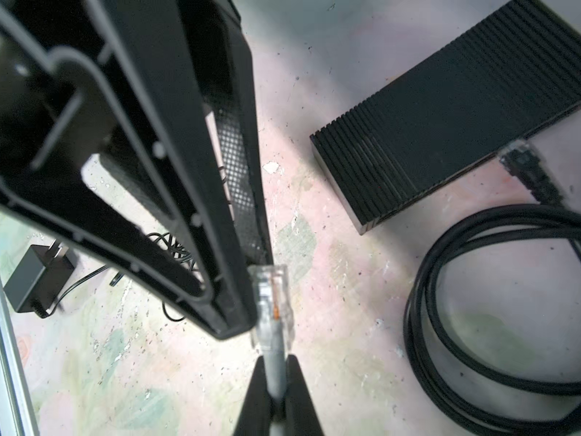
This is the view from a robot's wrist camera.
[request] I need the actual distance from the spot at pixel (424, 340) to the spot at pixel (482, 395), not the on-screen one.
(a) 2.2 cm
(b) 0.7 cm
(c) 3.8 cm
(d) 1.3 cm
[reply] c
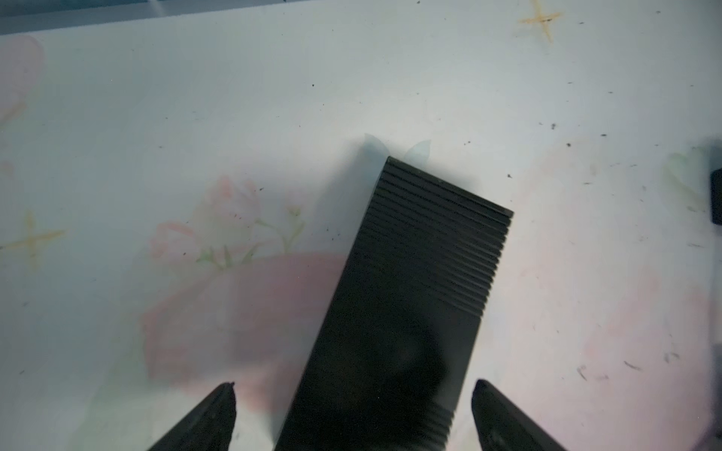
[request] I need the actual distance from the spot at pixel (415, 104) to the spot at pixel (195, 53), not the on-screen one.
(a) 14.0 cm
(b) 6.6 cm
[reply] a
